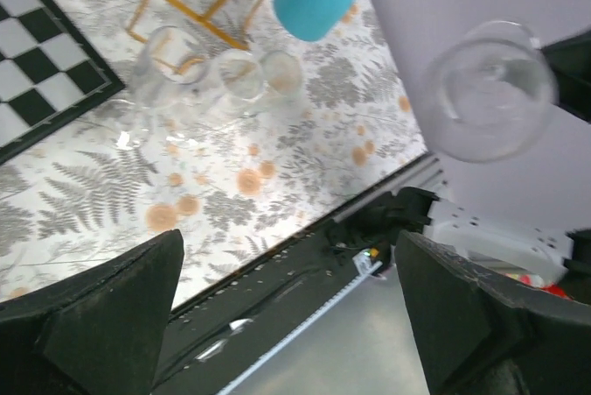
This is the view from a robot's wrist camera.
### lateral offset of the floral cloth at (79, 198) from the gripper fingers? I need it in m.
Just about 0.257 meters to the left.

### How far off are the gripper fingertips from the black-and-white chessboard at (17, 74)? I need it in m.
roughly 0.428 meters

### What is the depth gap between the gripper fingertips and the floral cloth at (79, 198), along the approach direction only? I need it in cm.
About 20.0 centimeters along the axis.

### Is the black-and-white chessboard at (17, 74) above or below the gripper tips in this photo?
The black-and-white chessboard at (17, 74) appears above the gripper tips in the photo.

